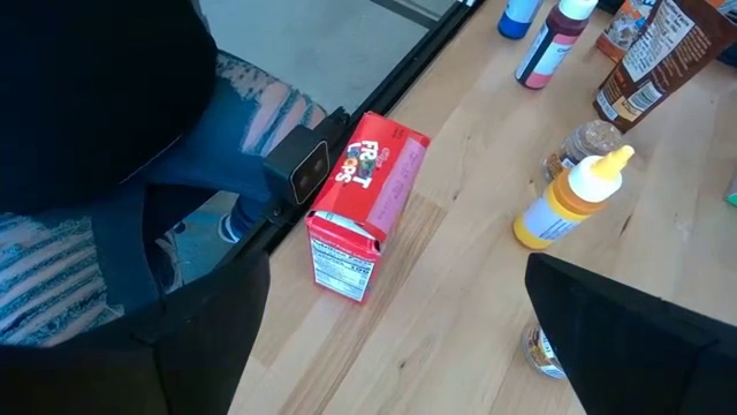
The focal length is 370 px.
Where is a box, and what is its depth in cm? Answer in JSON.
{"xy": [357, 209], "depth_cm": 17.3}
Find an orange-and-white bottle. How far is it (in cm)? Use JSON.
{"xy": [577, 194], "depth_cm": 23.9}
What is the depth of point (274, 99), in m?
0.569
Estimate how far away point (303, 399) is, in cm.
24.7
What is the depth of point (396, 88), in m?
0.381
